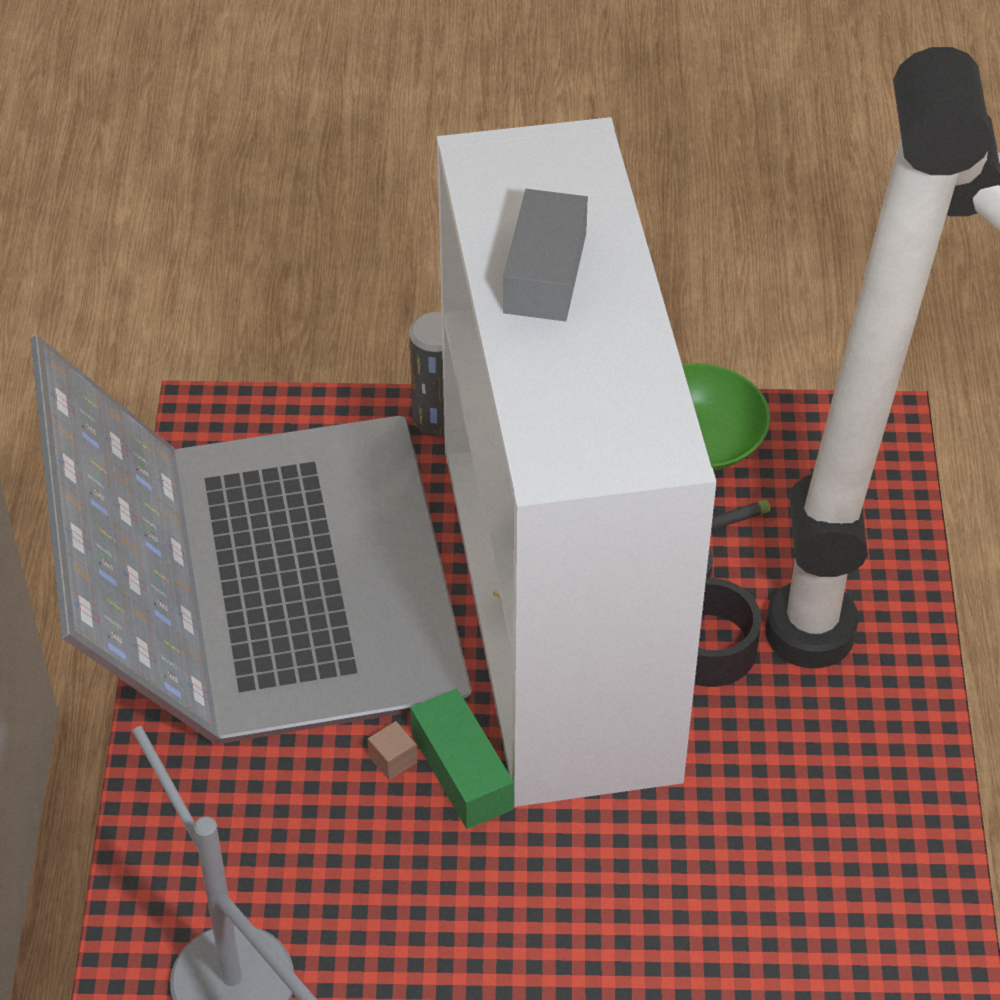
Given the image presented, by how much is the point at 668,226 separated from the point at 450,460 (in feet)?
3.997

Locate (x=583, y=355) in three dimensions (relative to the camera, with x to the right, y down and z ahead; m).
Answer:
(0.067, -0.116, 1.923)

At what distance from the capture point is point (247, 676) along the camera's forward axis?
2223mm

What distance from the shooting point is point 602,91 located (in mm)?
3705

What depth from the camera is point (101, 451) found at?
2.247 meters

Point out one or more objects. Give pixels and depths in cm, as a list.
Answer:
- block [462, 758]: 212.8 cm

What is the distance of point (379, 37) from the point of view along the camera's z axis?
12.424ft

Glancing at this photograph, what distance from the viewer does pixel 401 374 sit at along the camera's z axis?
10.915 ft

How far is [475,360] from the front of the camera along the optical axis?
219.8 centimetres

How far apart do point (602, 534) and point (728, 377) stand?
23.90 inches

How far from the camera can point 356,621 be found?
2.265 meters

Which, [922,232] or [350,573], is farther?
[350,573]

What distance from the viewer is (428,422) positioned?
94.83 inches

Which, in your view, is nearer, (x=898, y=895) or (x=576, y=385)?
(x=576, y=385)

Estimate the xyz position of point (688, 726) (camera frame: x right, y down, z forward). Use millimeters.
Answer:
(165, 198, 2094)

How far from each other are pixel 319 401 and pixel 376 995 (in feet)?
2.230

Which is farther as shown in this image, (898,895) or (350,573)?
(350,573)

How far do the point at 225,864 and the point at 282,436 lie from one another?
490 mm
